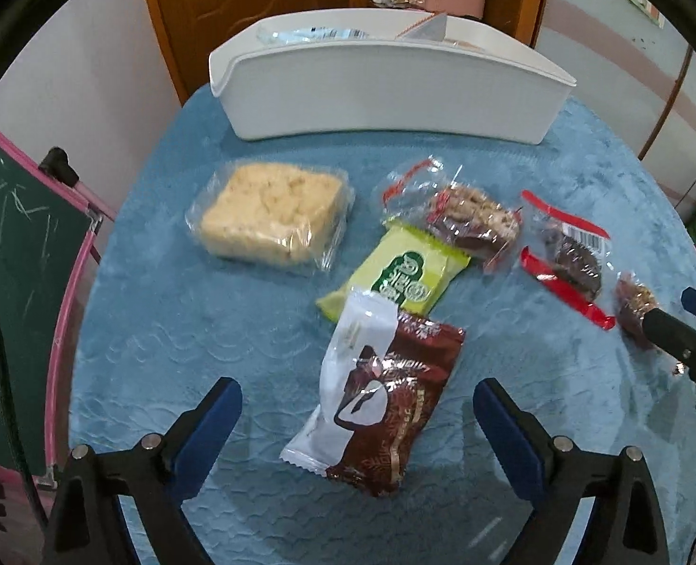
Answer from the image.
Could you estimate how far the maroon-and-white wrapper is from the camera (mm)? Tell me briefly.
From the viewpoint of this photo, the maroon-and-white wrapper is 103 millimeters away.

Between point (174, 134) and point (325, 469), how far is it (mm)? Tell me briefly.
The straight-line distance between point (325, 469) and point (174, 134) is 341 millimeters.

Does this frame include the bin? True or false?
True.

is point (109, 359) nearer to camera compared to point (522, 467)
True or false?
False.

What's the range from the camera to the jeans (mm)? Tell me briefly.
I can't spot any jeans.

